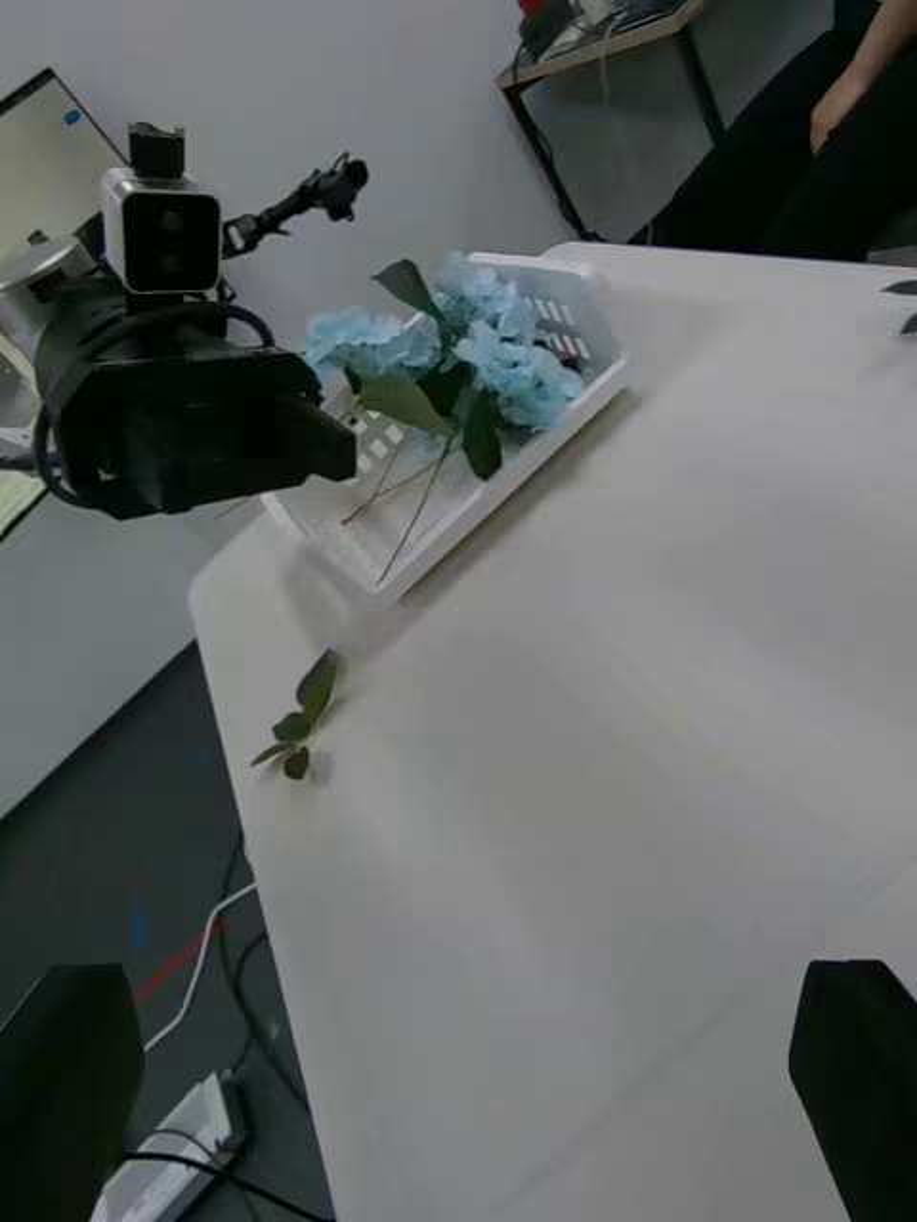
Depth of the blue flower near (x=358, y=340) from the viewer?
Around 28.9 inches.
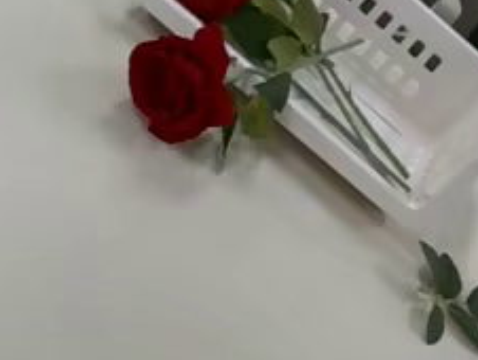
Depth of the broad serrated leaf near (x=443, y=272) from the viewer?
Around 29.7 inches.
